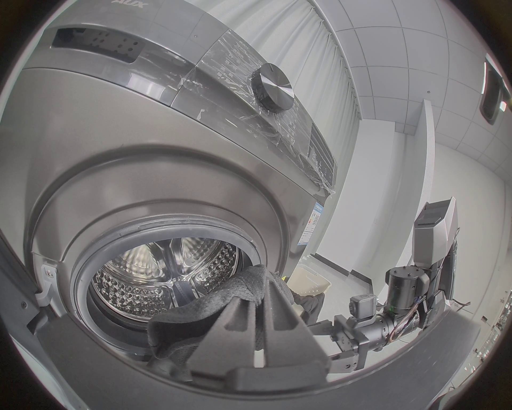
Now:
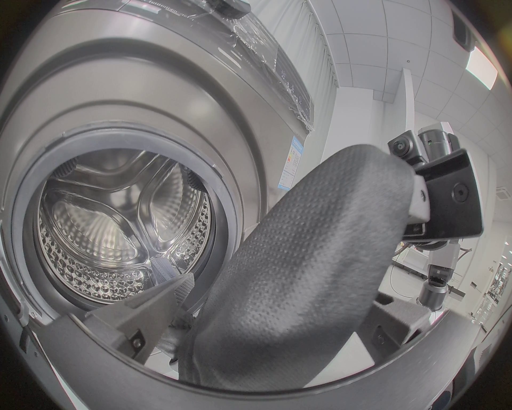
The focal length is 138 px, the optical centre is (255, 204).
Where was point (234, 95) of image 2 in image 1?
[273, 187]
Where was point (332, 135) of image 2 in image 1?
[354, 168]
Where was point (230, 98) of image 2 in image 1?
[269, 191]
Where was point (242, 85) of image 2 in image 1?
[279, 177]
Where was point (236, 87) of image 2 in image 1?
[274, 180]
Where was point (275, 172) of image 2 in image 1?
[296, 234]
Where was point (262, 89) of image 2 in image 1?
[295, 174]
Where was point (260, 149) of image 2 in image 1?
[287, 221]
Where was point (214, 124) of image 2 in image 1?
[255, 210]
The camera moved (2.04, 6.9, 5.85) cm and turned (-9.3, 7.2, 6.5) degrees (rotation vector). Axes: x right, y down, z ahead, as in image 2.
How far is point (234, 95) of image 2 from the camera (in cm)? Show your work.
Same point in image 1: (273, 187)
Lens distortion: too large to triangulate
Estimated depth ≈ 13.4 cm
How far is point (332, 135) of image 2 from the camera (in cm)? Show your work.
Same point in image 1: (354, 168)
Lens distortion: too large to triangulate
Estimated depth ≈ 216.3 cm
